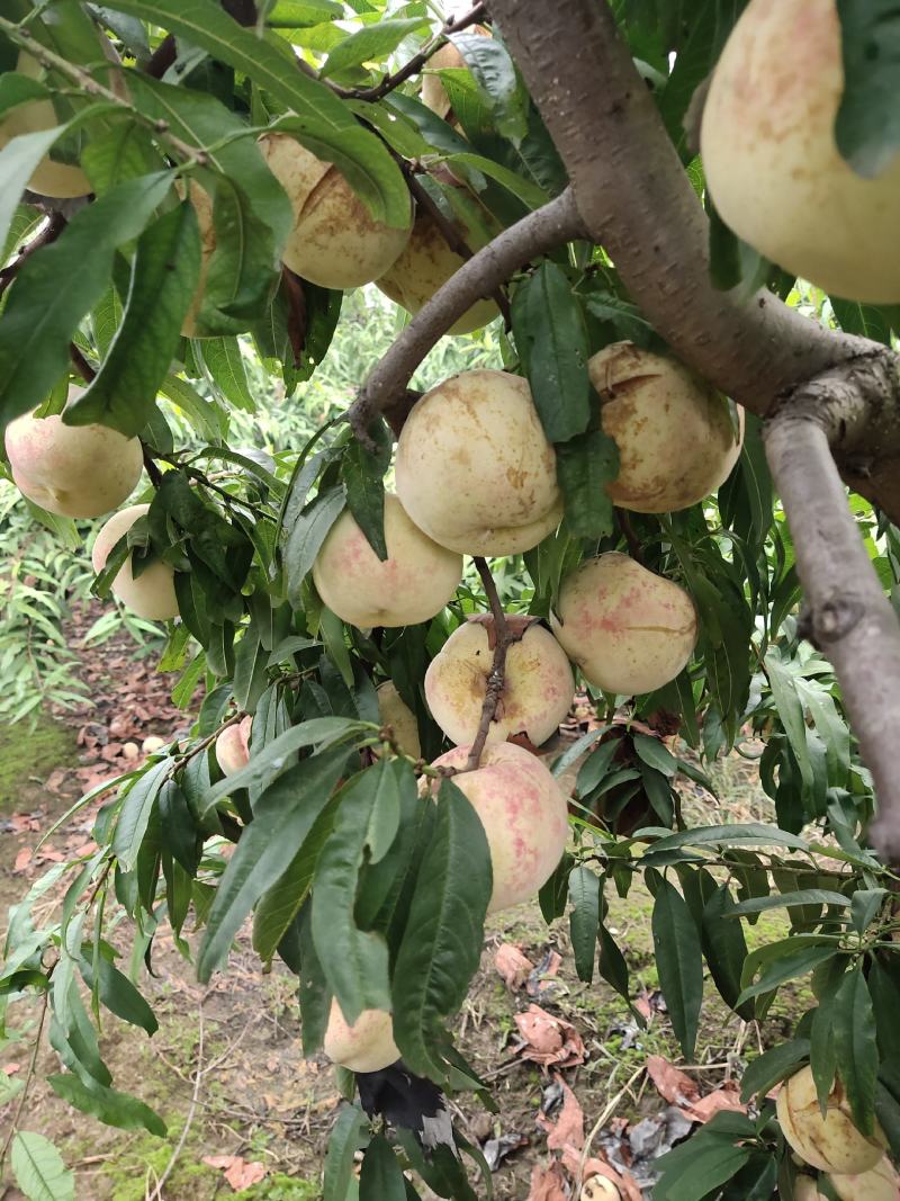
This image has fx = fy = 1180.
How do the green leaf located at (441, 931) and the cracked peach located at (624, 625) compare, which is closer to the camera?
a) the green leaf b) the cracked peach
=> a) the green leaf
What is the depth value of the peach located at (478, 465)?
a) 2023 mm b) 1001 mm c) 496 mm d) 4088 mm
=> c) 496 mm
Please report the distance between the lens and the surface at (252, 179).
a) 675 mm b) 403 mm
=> b) 403 mm
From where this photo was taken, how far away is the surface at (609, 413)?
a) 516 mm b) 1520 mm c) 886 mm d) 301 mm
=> a) 516 mm
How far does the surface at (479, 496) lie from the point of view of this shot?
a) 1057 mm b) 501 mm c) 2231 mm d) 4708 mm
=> b) 501 mm
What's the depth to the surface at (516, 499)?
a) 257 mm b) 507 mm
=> b) 507 mm
